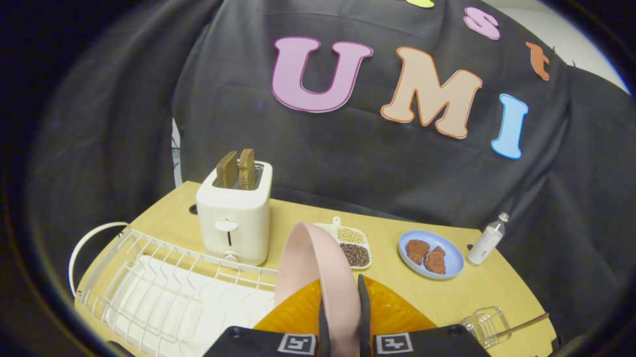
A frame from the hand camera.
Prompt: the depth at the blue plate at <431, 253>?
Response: Around 46.4 cm.

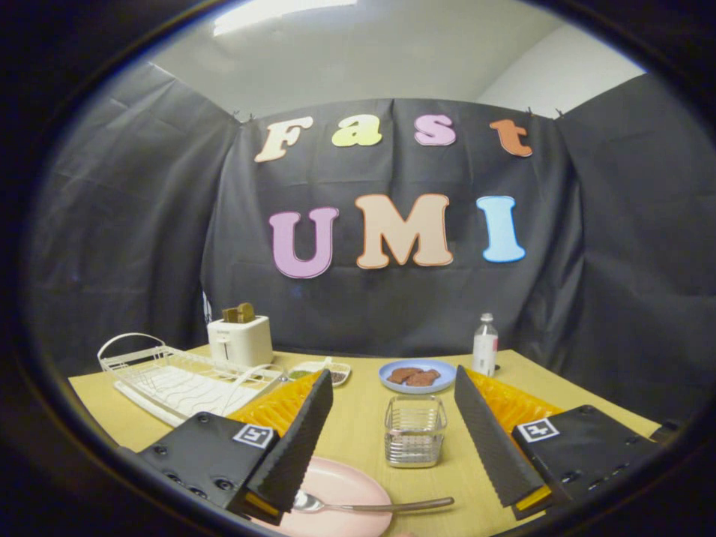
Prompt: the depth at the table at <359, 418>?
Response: Around 38.3 cm.

